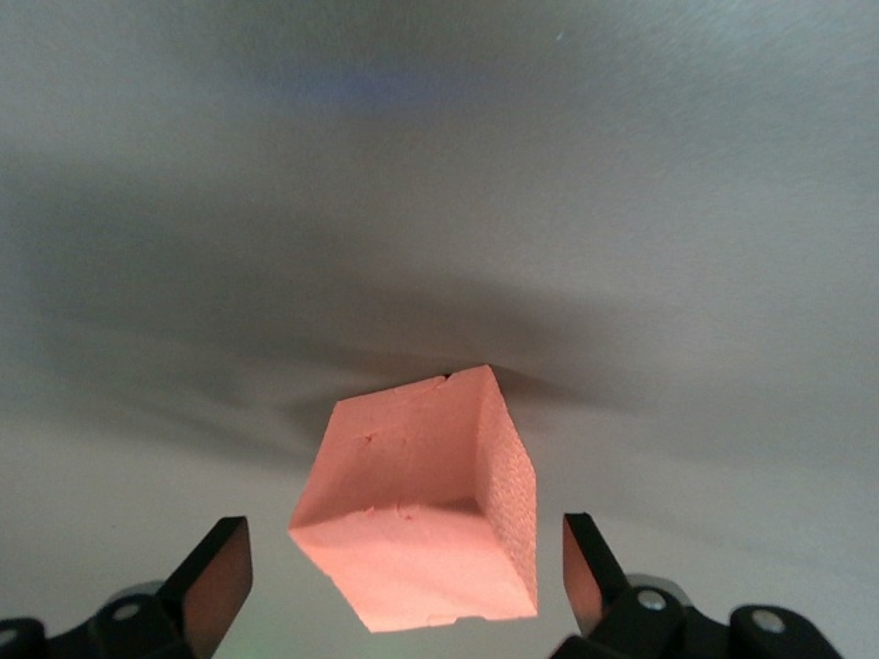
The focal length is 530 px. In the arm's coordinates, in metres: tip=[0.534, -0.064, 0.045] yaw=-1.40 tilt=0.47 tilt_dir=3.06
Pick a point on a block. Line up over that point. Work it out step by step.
Block: at (419, 516)
Spot straight below the gripper: (407, 525)
Error right in the image ≈ 0.006 m
Error up in the image ≈ 0.018 m
Image right, in the arm's axes = (cos(yaw), sin(yaw)) = (cos(-1.40), sin(-1.40)) = (0.170, -0.985)
Image up, in the arm's axes = (-sin(yaw), cos(yaw)) = (0.985, 0.170)
Move = error right × image right + error up × image up = 0.006 × (0.170, -0.985) + 0.018 × (0.985, 0.170) = (0.019, -0.003) m
Target = tip + move = (0.534, -0.064) + (0.019, -0.003) = (0.553, -0.067) m
Distance to move = √(0.019² + (-0.003)²) = 0.019 m
Lined up before moving (within 0.02 m)? 0.019 < 0.02, so yes
